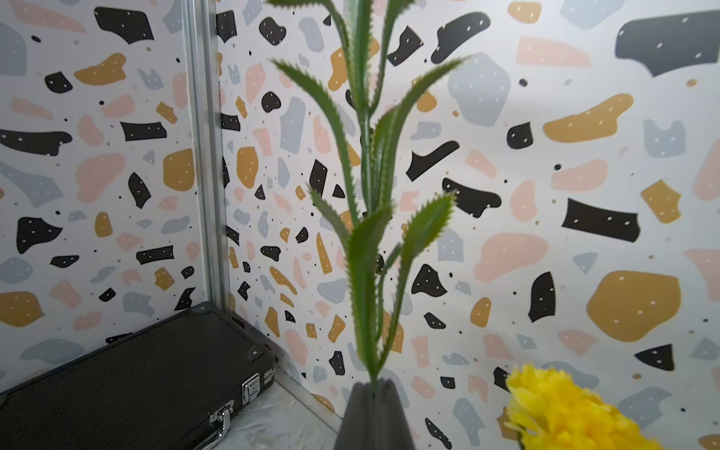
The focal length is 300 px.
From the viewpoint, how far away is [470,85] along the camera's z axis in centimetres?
27.6

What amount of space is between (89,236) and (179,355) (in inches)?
8.00

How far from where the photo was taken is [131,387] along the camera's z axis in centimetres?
41.8

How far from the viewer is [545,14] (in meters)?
0.233

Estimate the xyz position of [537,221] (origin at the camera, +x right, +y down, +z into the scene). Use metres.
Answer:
(0.165, -0.003, 0.267)

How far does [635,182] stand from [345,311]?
0.353m

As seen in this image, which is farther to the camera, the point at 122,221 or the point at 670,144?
the point at 122,221

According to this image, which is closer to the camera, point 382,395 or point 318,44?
point 382,395

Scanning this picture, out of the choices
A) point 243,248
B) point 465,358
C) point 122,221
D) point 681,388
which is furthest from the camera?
point 243,248

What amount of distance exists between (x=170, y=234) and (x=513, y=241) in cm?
52.3

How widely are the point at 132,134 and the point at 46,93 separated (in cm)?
8.8

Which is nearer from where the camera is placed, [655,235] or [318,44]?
[655,235]

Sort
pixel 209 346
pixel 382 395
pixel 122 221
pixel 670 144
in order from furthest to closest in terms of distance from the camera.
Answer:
pixel 209 346, pixel 122 221, pixel 670 144, pixel 382 395

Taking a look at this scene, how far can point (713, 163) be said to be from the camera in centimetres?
19.5

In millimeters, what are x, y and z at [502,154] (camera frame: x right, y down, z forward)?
(134, -61, 273)

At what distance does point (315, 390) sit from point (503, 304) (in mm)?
365

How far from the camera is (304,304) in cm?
48.5

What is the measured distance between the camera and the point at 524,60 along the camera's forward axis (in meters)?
0.248

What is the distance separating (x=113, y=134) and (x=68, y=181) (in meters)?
0.077

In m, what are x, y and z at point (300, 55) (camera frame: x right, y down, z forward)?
(-0.074, -0.198, 0.379)

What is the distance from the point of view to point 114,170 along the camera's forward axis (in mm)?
435

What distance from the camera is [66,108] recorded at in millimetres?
382

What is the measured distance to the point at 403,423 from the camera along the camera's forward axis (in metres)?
0.075
